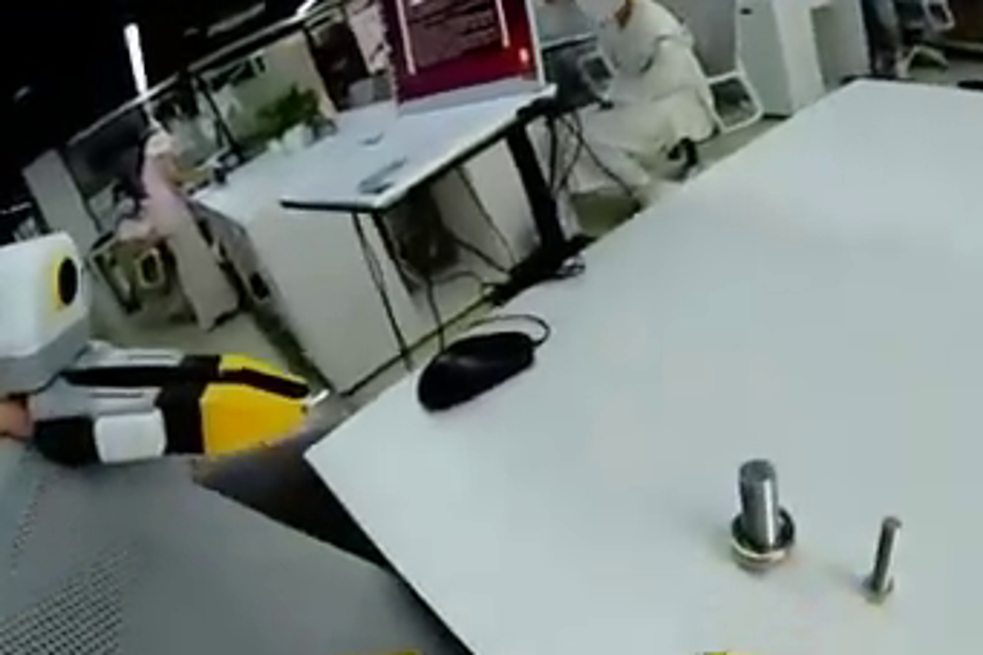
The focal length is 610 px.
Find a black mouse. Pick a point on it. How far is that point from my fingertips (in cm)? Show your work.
Where the fingertips would meet: at (584, 646), depth ≈ 12.8 cm
Black mouse: at (479, 362), depth ≈ 53.3 cm
Ahead = object depth − fingertip depth = 53.3 − 12.8 = 40.5 cm
Right of the fingertips ≈ -5.8 cm
Down from the fingertips ≈ -8.6 cm
Straight-line distance = √(ahead² + right² + down²) = √(40.5² + (-5.8)² + (-8.6)²) = 41.8 cm
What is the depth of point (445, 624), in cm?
36.5
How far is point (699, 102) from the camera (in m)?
1.962
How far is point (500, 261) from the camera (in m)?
2.479
